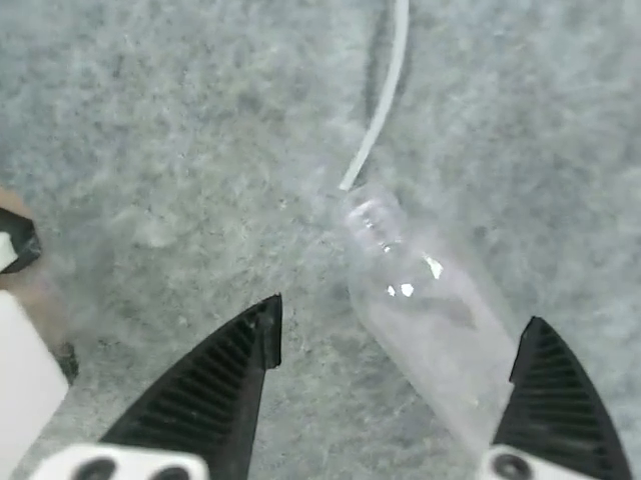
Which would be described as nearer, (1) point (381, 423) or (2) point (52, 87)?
(2) point (52, 87)

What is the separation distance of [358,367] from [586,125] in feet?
0.406

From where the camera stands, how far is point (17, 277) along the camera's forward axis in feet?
0.554

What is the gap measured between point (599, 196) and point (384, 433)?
133 millimetres

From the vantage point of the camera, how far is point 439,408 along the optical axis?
0.646 feet

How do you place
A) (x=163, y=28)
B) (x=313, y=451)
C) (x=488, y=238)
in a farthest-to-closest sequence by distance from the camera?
(x=313, y=451), (x=488, y=238), (x=163, y=28)

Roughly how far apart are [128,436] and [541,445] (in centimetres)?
7.3

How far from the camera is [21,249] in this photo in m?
0.161

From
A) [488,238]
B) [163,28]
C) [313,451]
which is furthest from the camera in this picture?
[313,451]

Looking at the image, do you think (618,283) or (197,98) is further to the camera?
(618,283)

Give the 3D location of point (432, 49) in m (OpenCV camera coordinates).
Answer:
(0.032, -0.060, 0.142)

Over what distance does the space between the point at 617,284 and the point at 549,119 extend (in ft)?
0.246

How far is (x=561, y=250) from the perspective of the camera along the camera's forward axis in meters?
0.172

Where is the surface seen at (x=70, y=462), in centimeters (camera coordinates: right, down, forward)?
(-4.0, 3.5, 7.0)

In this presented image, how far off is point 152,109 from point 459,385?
0.520 ft

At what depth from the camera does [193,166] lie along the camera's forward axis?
6.04 inches

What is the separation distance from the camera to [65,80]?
14.2 centimetres

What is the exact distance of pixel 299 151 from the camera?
152 millimetres

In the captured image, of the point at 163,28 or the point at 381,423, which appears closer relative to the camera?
the point at 163,28

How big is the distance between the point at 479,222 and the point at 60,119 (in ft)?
0.482

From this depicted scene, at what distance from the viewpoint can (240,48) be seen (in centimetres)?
14.0

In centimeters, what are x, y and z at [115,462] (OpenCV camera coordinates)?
(-3.4, 3.5, 7.2)

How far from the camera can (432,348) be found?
18.3 centimetres
